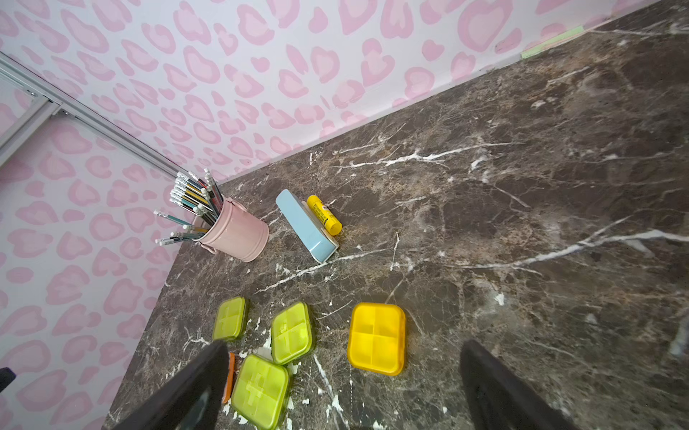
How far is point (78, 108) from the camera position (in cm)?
62.3

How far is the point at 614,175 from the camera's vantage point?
0.825 ft

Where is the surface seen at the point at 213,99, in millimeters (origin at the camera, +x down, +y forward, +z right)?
(-256, 570, -303)

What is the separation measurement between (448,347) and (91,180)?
90.8cm

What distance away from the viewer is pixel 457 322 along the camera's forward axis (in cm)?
26.8

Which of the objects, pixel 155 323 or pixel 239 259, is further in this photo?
pixel 155 323

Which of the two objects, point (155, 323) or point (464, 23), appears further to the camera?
point (155, 323)

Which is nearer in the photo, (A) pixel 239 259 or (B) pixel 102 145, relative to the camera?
(A) pixel 239 259

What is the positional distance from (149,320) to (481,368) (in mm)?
820

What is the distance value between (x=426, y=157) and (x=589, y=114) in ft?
0.63

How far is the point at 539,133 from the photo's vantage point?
312 mm

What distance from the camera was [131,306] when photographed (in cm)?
68.4

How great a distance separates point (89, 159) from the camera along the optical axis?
2.137ft

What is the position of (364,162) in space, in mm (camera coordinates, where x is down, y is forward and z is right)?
(-96, 464, 44)

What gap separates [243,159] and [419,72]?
0.54 m

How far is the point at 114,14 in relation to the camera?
0.45m

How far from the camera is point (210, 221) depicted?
0.42 metres

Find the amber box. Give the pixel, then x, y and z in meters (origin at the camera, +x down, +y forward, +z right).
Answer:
(376,338), at (0.137, 0.287, 0.041)
